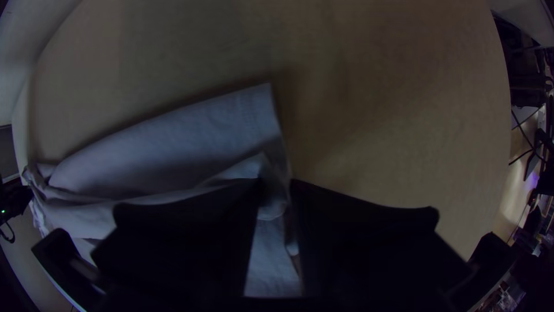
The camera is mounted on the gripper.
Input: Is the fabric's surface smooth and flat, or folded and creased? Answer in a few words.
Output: Folded and creased
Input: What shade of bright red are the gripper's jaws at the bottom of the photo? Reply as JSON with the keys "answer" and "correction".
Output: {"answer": null, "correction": "The gripper's jaws are black, not bright red."}
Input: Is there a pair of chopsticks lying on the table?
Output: No, there are no chopsticks on the table.
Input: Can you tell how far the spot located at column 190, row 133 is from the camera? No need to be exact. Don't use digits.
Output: one hundred thirteen millimetres
